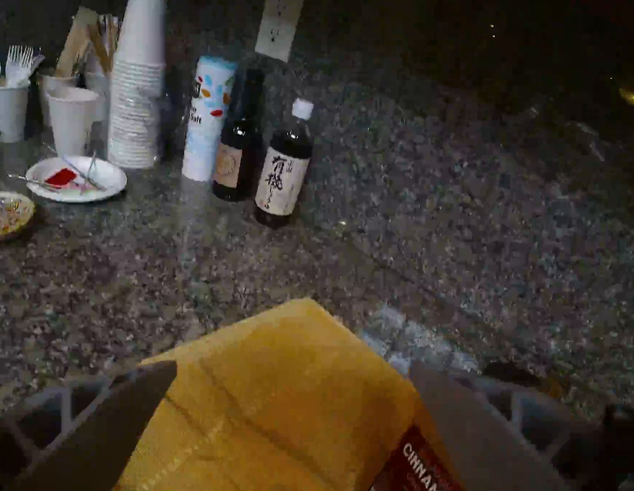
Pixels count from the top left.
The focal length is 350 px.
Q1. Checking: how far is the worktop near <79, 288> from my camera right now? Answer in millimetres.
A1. 356 millimeters

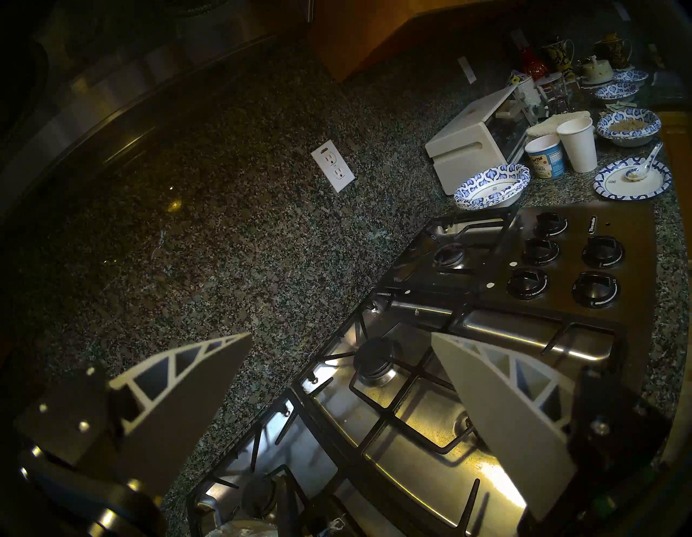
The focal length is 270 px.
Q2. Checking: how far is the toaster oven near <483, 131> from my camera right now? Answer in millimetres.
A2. 621 millimeters

